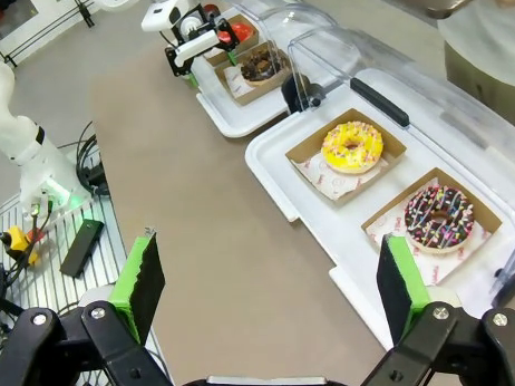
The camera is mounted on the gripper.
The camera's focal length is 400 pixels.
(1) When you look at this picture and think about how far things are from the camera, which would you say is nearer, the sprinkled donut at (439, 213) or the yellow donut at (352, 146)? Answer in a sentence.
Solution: The sprinkled donut at (439, 213) and the yellow donut at (352, 146) differ in depth, and the closer of them is the sprinkled donut.
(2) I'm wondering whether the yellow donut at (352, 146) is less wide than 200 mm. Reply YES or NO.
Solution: YES
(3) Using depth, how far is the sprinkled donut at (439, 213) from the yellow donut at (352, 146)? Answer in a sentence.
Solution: The sprinkled donut at (439, 213) and the yellow donut at (352, 146) are 0.181 m apart.
